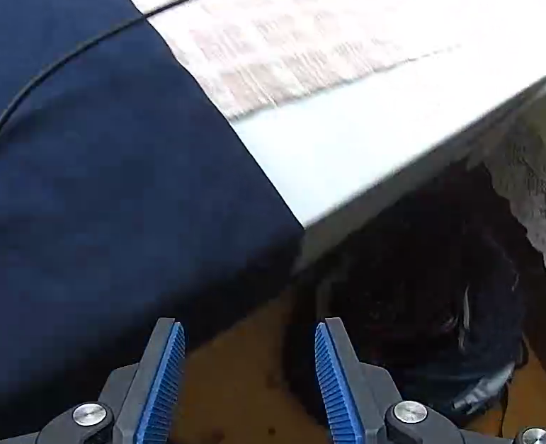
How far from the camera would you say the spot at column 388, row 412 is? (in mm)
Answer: approximately 75 mm
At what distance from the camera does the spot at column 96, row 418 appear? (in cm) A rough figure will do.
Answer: approximately 7 cm
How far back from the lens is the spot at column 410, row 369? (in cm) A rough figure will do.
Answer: approximately 56 cm
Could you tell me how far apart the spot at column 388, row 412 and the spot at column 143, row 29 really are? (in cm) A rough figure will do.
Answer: approximately 21 cm
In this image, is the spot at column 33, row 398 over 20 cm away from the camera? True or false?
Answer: false
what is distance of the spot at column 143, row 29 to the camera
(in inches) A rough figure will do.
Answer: approximately 8 in
